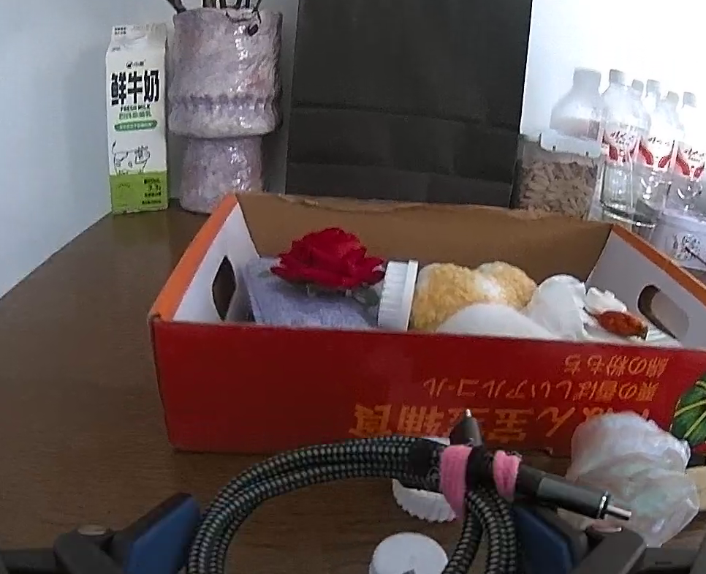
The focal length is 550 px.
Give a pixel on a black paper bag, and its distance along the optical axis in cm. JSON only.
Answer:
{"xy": [408, 74], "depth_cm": 57.3}

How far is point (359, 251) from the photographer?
31.2 centimetres

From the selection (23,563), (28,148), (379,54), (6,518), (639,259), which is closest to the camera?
(23,563)

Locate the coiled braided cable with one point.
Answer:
[343, 535]

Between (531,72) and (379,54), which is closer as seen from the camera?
(379,54)

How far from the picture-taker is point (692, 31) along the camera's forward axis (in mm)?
620

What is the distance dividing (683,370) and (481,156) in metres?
0.408

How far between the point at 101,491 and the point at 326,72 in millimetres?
492

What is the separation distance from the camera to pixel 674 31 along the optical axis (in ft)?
2.047

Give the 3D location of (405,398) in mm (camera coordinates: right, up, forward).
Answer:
(23, -49, 236)

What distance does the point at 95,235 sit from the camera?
1.823ft

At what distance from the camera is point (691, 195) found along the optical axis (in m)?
0.667

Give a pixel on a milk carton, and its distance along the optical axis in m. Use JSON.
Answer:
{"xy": [138, 118], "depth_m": 0.599}

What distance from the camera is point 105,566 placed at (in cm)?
7.4

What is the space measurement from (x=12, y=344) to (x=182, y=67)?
0.369 m

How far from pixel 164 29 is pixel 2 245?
450 mm

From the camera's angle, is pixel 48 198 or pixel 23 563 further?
pixel 48 198

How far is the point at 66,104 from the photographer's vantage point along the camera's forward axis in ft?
2.230

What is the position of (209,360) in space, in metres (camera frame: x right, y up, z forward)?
(-0.061, -0.030, 0.225)

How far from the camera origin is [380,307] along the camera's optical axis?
11.77 inches
